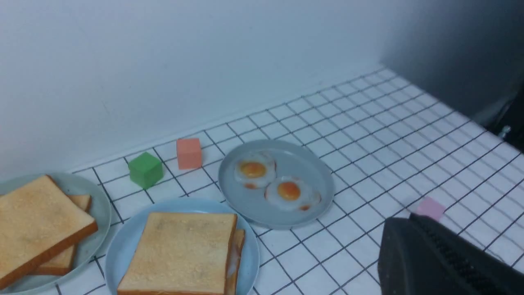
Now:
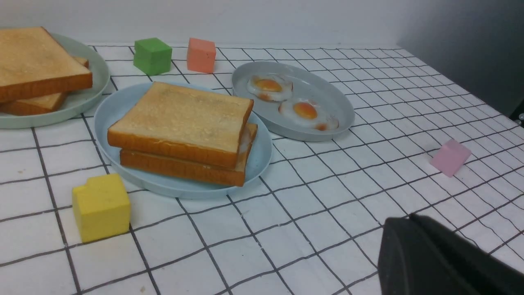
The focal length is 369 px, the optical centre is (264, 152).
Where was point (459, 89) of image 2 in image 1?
[442, 108]
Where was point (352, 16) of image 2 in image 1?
[327, 61]
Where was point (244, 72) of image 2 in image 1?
[230, 159]
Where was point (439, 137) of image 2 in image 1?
[419, 185]
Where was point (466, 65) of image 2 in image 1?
[456, 60]
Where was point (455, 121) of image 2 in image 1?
[435, 156]
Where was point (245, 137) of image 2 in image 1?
[232, 257]
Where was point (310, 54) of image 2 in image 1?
[292, 108]
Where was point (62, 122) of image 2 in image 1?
[79, 270]
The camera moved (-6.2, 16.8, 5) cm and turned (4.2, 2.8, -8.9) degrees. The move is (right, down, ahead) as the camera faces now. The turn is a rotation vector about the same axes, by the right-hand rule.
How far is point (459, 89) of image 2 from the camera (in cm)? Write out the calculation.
Same point in image 1: (442, 108)
Lens distortion: small
With the camera's turn undone = (442, 108) rotated by (-4.2, -2.8, 8.9) degrees = (422, 162)
Disparity in y = 162 - 89 = 73 px
Pixels from centre = 162 - 152 = 10 px
Depth = (focal length * move down - pixels from centre * move ahead) / disparity = (369 * 16.8 - 10 * 5) / 73 = (6199.2 - 50) / 73 = 6149.2 / 73 = 84.2 cm
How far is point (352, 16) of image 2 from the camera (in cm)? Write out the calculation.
Same point in image 1: (327, 61)
Lens distortion: small
With the camera's turn undone = (327, 61) rotated by (-4.2, -2.8, 8.9) degrees = (319, 99)
Disparity in y = 99 - 16 = 83 px
Pixels from centre = 99 - 152 = -53 px
Depth = (focal length * move down - pixels from centre * move ahead) / disparity = (369 * 16.8 - (-53) * 5) / 83 = (6199.2 - (-265)) / 83 = 6464.2 / 83 = 77.9 cm
